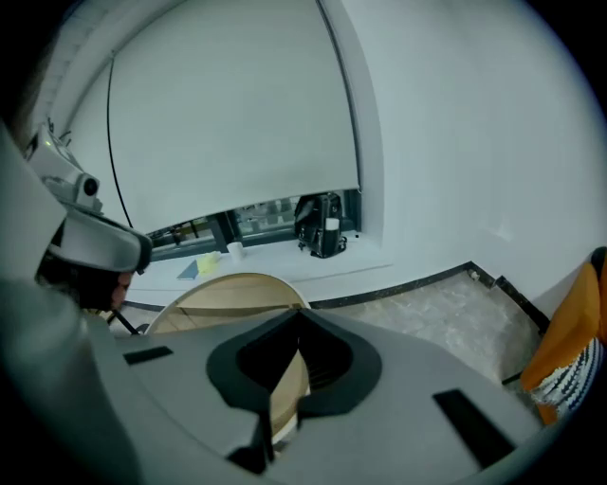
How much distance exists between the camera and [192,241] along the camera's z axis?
1.148 metres

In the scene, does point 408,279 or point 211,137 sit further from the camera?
point 408,279

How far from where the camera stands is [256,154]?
625 mm

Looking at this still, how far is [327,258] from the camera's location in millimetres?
697

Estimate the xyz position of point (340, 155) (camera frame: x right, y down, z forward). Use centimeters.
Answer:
(19.5, -42.5, 64.1)

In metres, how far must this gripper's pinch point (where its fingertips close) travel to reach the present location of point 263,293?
0.459

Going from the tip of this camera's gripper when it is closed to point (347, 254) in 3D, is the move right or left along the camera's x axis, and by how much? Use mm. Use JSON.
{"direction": "right", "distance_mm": 237}

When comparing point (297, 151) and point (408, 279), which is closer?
point (297, 151)

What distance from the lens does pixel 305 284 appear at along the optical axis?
746 millimetres

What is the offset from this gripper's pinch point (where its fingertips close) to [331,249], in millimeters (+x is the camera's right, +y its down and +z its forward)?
(149, -12, 569)

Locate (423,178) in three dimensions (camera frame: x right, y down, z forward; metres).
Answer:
(0.547, -0.281, 0.502)

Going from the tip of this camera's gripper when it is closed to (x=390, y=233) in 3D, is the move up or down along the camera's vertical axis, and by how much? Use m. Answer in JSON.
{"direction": "up", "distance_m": 0.089}

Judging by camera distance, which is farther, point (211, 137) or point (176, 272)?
point (176, 272)

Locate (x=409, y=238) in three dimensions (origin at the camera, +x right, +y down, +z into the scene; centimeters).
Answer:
(54.8, -1.4, 63.4)

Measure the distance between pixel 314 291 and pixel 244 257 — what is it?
0.457 meters

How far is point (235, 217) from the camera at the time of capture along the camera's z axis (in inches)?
41.10

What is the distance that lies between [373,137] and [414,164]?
21.3 cm

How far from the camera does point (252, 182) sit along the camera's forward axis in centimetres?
68.2

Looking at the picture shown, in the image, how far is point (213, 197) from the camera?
702 mm

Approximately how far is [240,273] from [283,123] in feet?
2.339

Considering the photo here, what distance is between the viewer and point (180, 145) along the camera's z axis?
558 mm

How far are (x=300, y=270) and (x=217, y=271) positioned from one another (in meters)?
0.469

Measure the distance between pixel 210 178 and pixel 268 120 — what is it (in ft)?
1.384

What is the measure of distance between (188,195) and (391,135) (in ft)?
3.438

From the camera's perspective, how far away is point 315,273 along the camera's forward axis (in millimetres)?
701
